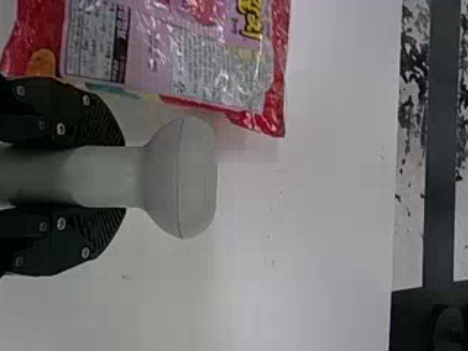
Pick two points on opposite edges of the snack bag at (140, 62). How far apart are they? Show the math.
True size ≈ 23.5 cm
Edge pixels: (2, 57), (284, 68)
Apparent size = √((284 − 2)² + (68 − 57)²) = 282 px
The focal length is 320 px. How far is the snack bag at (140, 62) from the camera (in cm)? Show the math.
Depth = focal length × true size ÷ apparent size = 320 × 23.5 ÷ 282 = 26.7 cm
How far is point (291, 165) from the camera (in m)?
0.372
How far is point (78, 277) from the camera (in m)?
0.261
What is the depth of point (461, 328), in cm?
183.6
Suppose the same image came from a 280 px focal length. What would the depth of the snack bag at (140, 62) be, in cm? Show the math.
Depth = focal length × true size ÷ apparent size = 280 × 23.5 ÷ 282 = 23.3 cm
